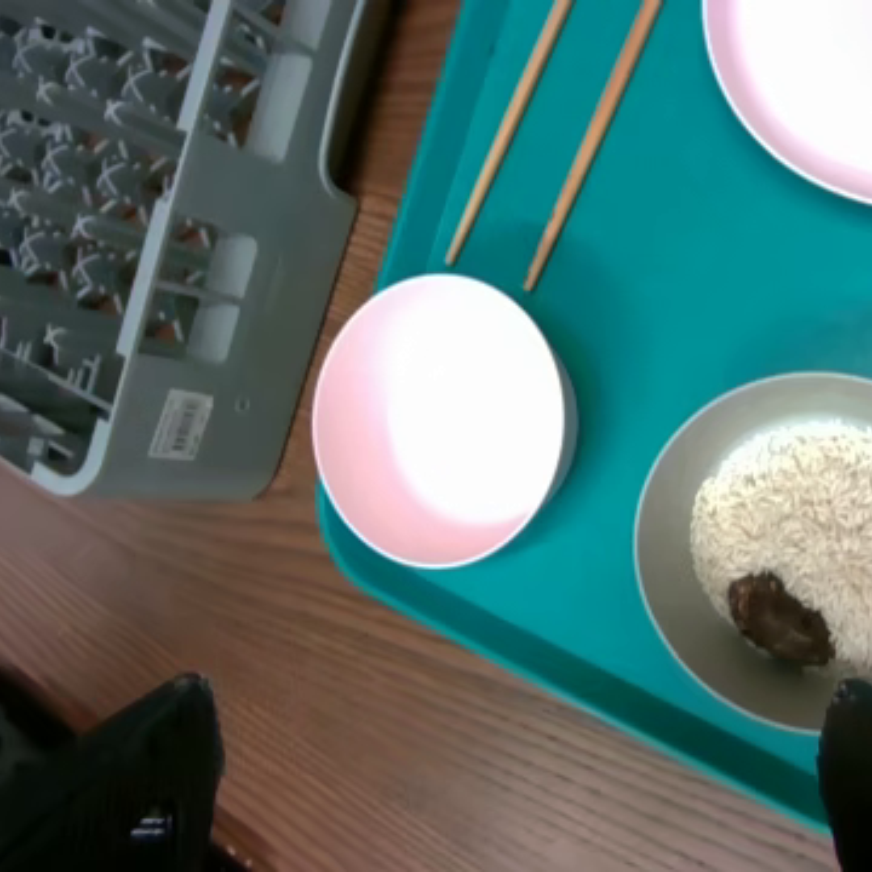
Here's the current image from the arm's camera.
Q: Were the thin wooden chopstick at (633, 47) exchanged with an item placed at the very middle of the picture, in which direction, right or left, would the thin wooden chopstick at (633, 47) be carried?
A: Left.
Q: The teal tray at (730, 279) sits toward which compass direction, west or east, if this photo was taken with the camera level and looking north?
A: East.
